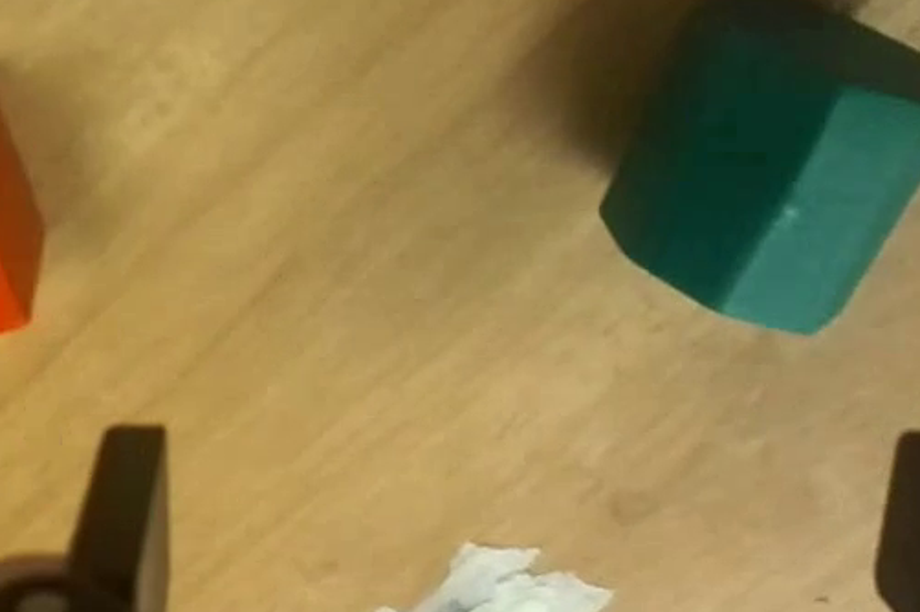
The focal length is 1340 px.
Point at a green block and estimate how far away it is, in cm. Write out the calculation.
Pixel: (801, 118)
Endpoints: (694, 297), (852, 20)
Apparent size = √((852 − 694)² + (297 − 20)²) = 319 px
True size ≈ 4.7 cm
Distance = focal length × true size ÷ apparent size = 1340 × 4.7 ÷ 319 = 19.7 cm
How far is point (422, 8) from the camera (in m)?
0.204
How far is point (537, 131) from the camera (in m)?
0.215
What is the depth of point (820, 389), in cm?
24.6
